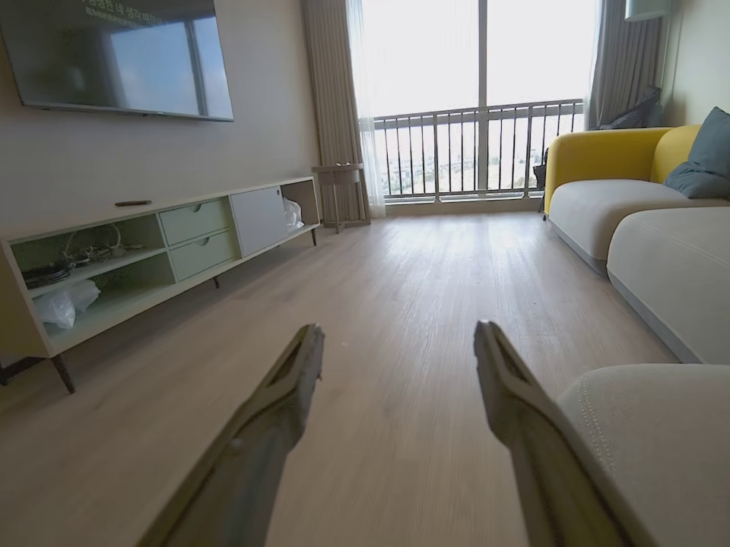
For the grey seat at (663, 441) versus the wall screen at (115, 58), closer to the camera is the grey seat.
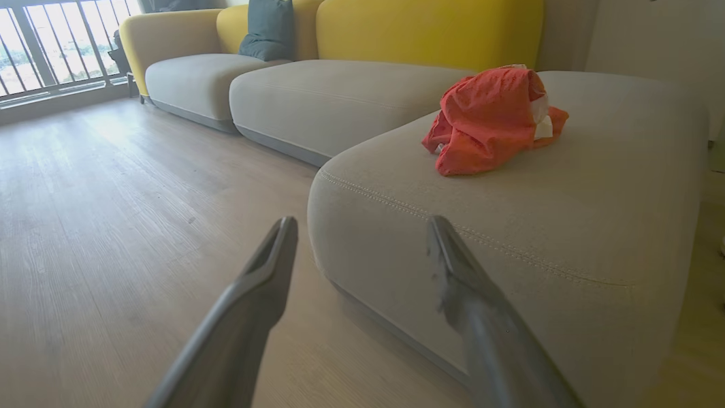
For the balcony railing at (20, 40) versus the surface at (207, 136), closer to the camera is the surface at (207, 136).
